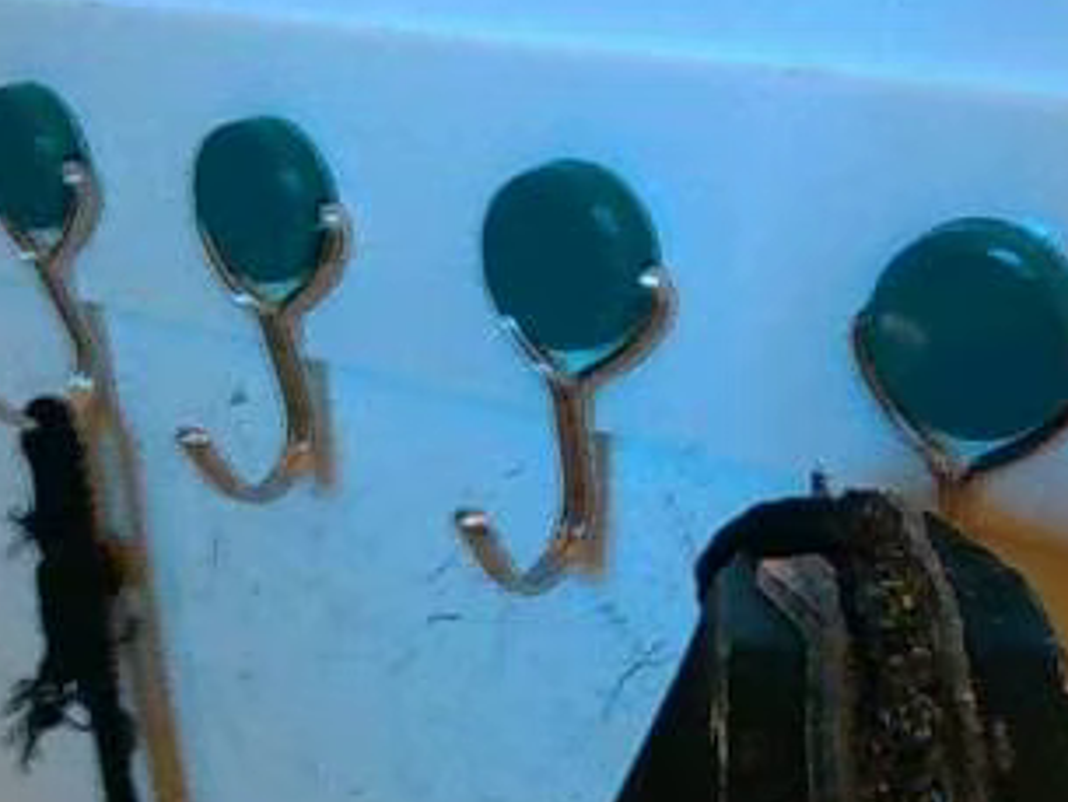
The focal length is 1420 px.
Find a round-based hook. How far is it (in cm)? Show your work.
Pixel: (975, 327)
Edge pixels: (916, 244), (1042, 442)
Apparent size = sqrt((1042 - 916)^2 + (442 - 244)^2) = 235 px
Physical size: about 2.0 cm
Depth = focal length * physical size / apparent size = 1420 * 2.0 / 235 = 12.1 cm
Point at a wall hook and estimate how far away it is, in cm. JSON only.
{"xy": [572, 250], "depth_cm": 14.3}
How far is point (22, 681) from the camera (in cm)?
21.6
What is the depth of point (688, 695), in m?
0.083
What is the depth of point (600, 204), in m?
0.140
